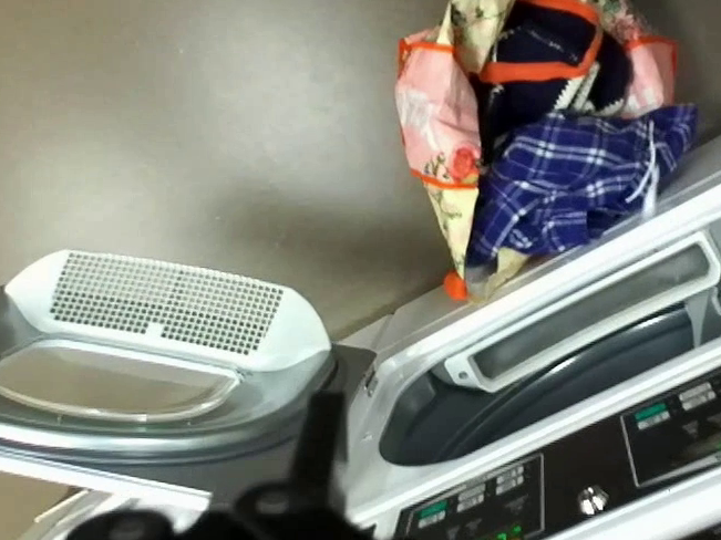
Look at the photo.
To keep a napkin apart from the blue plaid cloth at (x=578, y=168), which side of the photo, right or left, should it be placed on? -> Left.
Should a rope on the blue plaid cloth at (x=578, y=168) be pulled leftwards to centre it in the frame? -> Yes.
